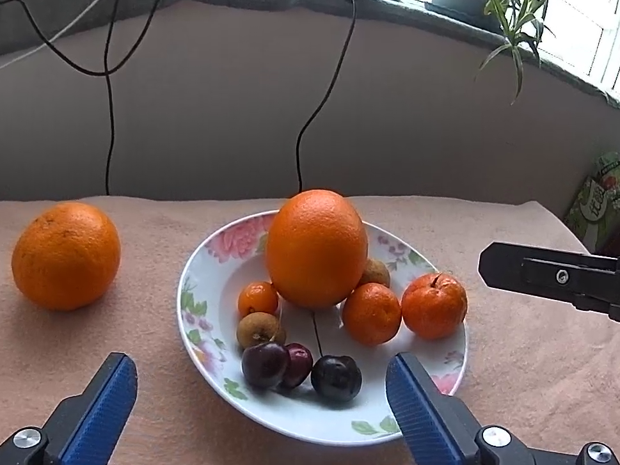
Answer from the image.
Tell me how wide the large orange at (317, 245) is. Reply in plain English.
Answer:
The large orange at (317, 245) has a width of 6.1 centimeters.
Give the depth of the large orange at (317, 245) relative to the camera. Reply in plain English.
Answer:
The distance between the camera and the large orange at (317, 245) comes out to 21.9 centimeters.
